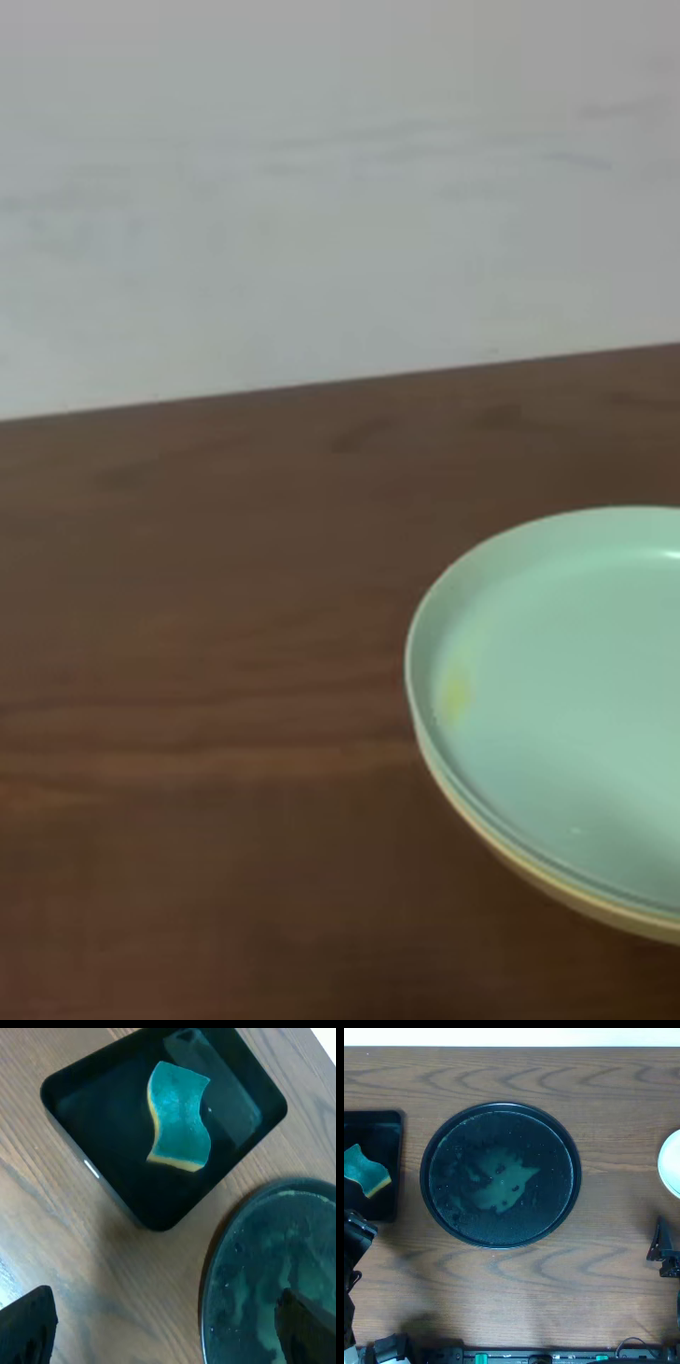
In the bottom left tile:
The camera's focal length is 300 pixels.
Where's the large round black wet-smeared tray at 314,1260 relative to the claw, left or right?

Should be right.

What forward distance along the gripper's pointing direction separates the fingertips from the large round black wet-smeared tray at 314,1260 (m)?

About 0.262 m along the axis.

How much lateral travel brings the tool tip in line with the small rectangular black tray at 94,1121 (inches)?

Best guess: 3.1 in to the left.

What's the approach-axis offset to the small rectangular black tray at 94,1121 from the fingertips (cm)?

Estimated 26.2 cm.

